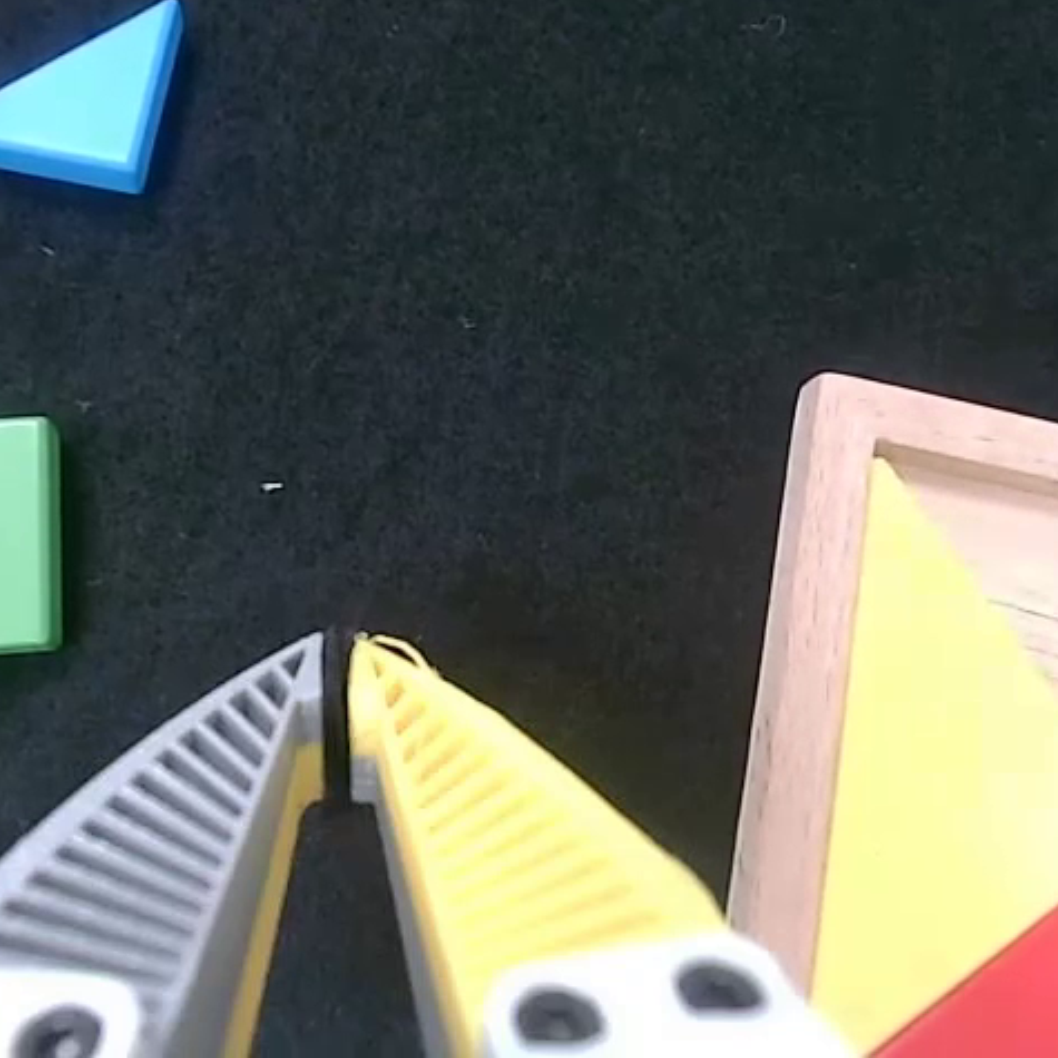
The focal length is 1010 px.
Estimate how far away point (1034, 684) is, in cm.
16.3
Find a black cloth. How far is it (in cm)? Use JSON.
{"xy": [484, 268], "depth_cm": 17.5}
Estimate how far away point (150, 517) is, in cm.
16.1
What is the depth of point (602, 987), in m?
0.073
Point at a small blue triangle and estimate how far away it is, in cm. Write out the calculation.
Pixel: (79, 121)
Edges: (49, 64), (119, 190)
Size in the image = √((119 − 49)² + (190 − 64)²) = 144 px
Real size ≈ 2.5 cm
Distance from the camera = focal length × real size / size in the image = 1010 × 2.5 / 144 = 17.5 cm
